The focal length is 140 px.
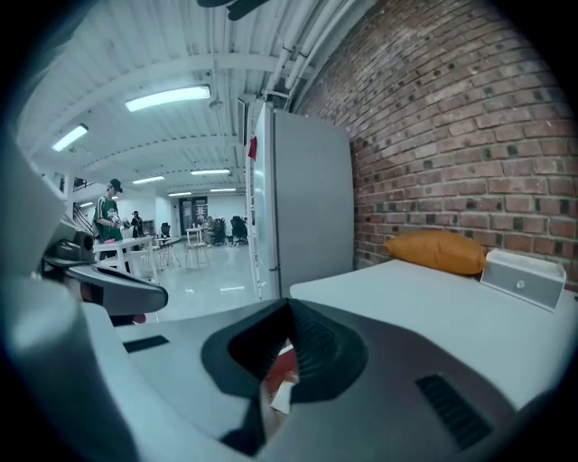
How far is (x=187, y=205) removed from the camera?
374.2 cm

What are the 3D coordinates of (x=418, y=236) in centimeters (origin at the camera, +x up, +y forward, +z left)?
(-1.2, 38.1, -45.4)

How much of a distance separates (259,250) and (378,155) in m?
0.902

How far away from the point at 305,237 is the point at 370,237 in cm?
41.5

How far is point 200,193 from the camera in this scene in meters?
3.743

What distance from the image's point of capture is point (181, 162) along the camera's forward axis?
10.571ft

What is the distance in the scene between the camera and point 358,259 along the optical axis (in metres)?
0.869

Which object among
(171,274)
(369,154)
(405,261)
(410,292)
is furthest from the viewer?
(171,274)

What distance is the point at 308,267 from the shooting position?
0.709 meters

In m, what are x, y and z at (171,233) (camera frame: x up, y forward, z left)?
(0.013, 3.848, 4.142)

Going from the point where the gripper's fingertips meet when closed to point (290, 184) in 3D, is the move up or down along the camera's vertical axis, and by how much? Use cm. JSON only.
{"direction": "up", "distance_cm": 28.6}

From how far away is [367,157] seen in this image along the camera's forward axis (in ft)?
2.322

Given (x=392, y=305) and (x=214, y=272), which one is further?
(x=214, y=272)

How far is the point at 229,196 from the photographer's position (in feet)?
12.696

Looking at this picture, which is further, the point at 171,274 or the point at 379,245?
the point at 171,274

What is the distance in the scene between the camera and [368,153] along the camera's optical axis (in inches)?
27.35

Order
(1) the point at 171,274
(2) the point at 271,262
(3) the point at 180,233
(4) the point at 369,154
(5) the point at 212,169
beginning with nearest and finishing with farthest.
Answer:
(2) the point at 271,262, (4) the point at 369,154, (1) the point at 171,274, (5) the point at 212,169, (3) the point at 180,233

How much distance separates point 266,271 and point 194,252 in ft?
12.865

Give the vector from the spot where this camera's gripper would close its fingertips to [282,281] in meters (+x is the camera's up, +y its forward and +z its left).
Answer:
(-0.190, 0.555, 0.036)

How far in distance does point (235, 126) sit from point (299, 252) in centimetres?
304.8

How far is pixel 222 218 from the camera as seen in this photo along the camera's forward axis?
389.8 cm

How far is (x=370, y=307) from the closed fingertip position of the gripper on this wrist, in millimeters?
239

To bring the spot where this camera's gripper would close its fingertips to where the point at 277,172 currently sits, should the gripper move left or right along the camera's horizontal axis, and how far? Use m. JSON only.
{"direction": "left", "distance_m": 0.053}

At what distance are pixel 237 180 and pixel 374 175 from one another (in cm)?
406.1

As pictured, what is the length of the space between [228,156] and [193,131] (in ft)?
4.127

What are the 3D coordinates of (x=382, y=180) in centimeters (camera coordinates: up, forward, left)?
(28.8, 63.8, -50.0)

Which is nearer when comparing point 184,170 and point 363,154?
point 363,154
